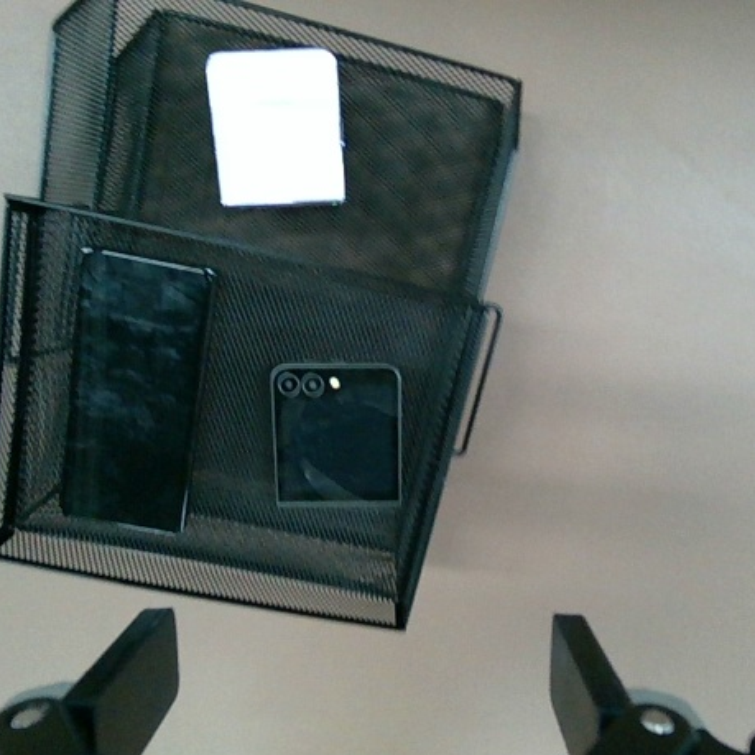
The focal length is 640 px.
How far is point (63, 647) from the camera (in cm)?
53.5
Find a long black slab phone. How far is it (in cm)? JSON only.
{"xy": [132, 392], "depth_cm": 35.2}
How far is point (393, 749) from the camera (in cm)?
57.5
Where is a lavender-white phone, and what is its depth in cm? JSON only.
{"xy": [277, 125], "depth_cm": 41.1}
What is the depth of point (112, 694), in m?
0.116
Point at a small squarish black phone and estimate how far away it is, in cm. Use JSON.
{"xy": [336, 433], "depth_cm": 35.4}
